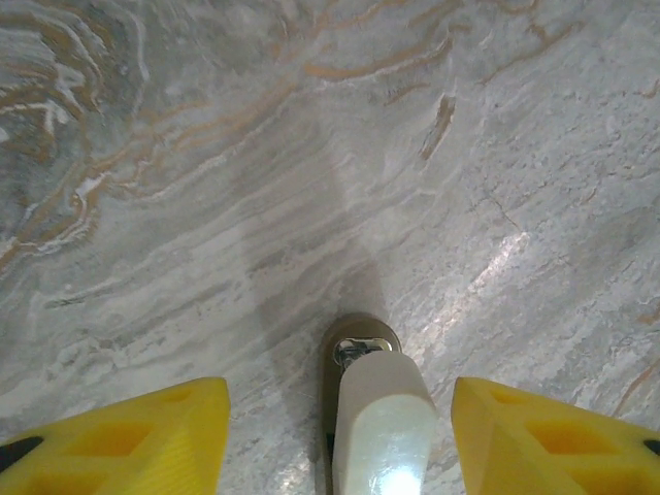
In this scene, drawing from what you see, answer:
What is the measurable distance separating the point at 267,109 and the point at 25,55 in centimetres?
7.2

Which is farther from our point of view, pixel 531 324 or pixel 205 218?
pixel 531 324

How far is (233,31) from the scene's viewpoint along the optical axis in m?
0.13

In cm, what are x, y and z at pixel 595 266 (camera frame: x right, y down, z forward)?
(10.1, 0.7, 15.5)

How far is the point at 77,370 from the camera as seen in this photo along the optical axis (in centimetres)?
12.6

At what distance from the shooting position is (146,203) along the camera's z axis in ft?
0.42

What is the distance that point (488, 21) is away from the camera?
5.59 inches

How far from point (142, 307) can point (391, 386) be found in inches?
3.27

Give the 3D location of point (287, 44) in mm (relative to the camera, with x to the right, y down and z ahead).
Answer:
(-16, -66, 131)

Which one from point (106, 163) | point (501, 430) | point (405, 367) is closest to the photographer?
point (501, 430)

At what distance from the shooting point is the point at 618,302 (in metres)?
0.16

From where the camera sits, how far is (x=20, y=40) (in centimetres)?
11.8

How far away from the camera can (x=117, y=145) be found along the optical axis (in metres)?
0.12

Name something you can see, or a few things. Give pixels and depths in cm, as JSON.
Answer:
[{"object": "stapler", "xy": [376, 411], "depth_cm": 9.2}]

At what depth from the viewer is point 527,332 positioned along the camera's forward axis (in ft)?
0.50

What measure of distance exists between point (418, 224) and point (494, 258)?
32mm

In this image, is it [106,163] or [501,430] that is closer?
[501,430]

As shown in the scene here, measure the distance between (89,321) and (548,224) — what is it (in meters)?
0.16
